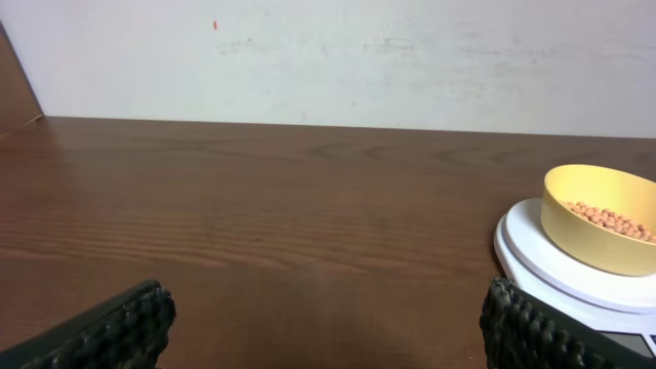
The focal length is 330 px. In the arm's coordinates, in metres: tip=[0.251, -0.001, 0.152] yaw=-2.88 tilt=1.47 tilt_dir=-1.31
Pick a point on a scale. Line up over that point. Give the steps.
Scale: at (607, 298)
Where the gripper would land: below the picture
Error right in the picture ≈ 0.220 m
Error up in the picture ≈ 0.111 m
Picture right, in the arm's axes = (cos(yaw), sin(yaw)) = (cos(-2.88), sin(-2.88)) = (-0.966, -0.259)
Picture up, in the arm's axes = (-sin(yaw), cos(yaw)) = (0.259, -0.966)
Move = error right · picture right + error up · picture up = 0.220 · (-0.966, -0.259) + 0.111 · (0.259, -0.966) = (-0.184, -0.164) m
Target = tip + move = (0.251, -0.001) + (-0.184, -0.164) = (0.067, -0.165) m
Distance to move = √((-0.184)² + (-0.164)²) = 0.246 m
Already lined up (within 0.02 m)? 0.246 ≥ 0.02, so no
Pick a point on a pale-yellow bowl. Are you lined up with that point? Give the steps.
Pale-yellow bowl: at (600, 186)
Where the gripper would land: below the picture
Error right in the picture ≈ 0.269 m
Error up in the picture ≈ 0.217 m
Picture right, in the arm's axes = (cos(yaw), sin(yaw)) = (cos(-2.88), sin(-2.88)) = (-0.966, -0.259)
Picture up, in the arm's axes = (-sin(yaw), cos(yaw)) = (0.259, -0.966)
Move = error right · picture right + error up · picture up = 0.269 · (-0.966, -0.259) + 0.217 · (0.259, -0.966) = (-0.204, -0.279) m
Target = tip + move = (0.251, -0.001) + (-0.204, -0.279) = (0.047, -0.280) m
Distance to move = √((-0.204)² + (-0.279)²) = 0.346 m
Lined up (within 0.02 m)? 0.346 ≥ 0.02, so no
